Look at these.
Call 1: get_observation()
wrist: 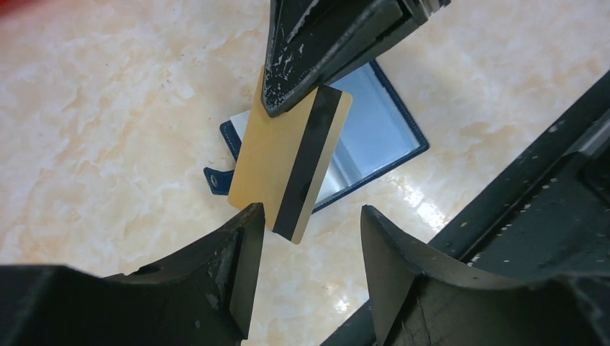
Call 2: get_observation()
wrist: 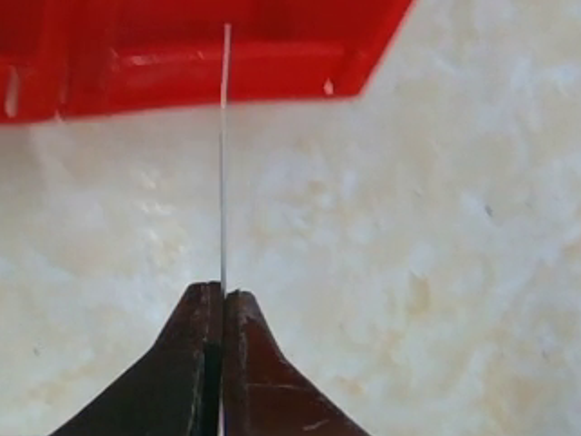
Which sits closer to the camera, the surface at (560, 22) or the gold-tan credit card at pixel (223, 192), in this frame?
gold-tan credit card at pixel (223, 192)

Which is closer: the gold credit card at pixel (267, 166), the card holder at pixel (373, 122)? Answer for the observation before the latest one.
gold credit card

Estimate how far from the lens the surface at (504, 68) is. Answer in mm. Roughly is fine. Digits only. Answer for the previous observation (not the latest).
295

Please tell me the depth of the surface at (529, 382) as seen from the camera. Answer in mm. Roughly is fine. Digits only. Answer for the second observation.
406

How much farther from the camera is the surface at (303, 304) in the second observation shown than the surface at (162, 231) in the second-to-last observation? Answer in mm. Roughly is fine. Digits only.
73

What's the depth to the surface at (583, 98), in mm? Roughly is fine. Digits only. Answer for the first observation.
291

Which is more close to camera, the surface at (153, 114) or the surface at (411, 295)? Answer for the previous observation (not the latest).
surface at (411, 295)

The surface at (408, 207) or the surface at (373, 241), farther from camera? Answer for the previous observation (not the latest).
surface at (408, 207)

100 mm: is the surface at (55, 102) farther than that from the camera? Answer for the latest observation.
yes

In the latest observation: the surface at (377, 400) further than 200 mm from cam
yes

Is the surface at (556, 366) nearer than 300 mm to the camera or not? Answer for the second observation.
no

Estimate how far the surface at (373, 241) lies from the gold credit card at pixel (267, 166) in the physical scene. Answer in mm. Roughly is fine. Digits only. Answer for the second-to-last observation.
81

